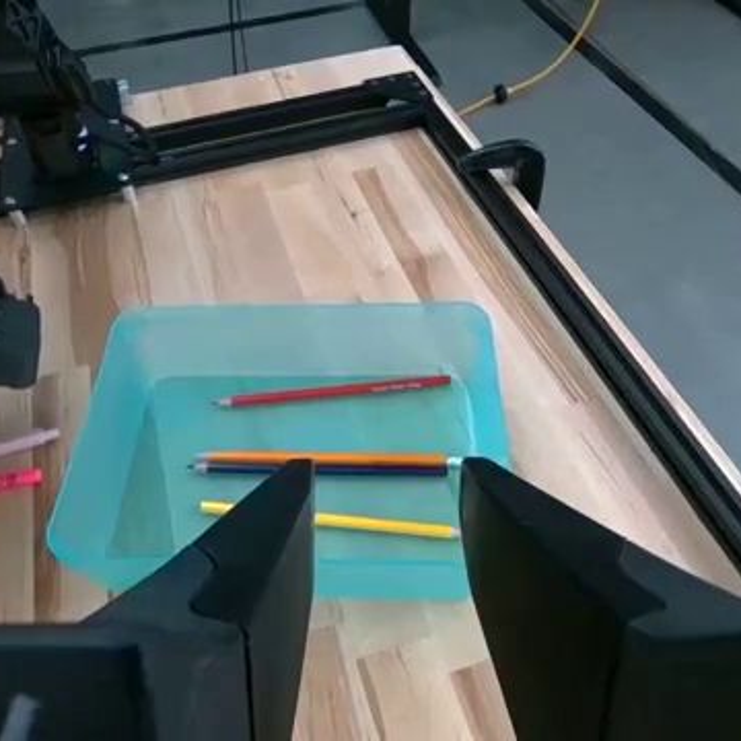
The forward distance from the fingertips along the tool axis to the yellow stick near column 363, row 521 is eleven inches.
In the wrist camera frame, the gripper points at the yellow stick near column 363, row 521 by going down.
